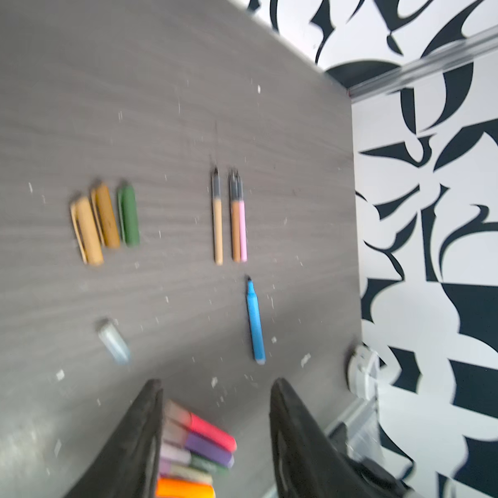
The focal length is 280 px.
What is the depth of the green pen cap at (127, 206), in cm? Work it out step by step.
Actual size ≈ 6.3 cm
Opposite edges: (124, 183), (132, 245)
Size in the image = √((132 - 124)² + (245 - 183)²) = 63 px
Distance from the camera = focal length · actual size / size in the image = 280 · 6.3 / 63 = 28.0 cm
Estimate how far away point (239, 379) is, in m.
0.40
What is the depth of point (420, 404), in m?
0.69
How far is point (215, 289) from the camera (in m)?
0.38
